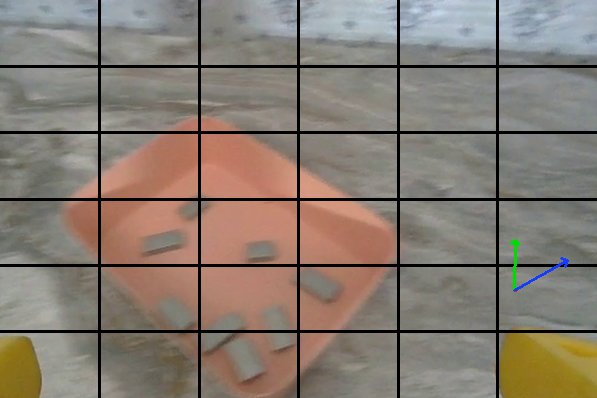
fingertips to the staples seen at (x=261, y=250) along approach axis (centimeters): 19.3
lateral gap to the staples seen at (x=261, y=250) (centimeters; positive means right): -0.2
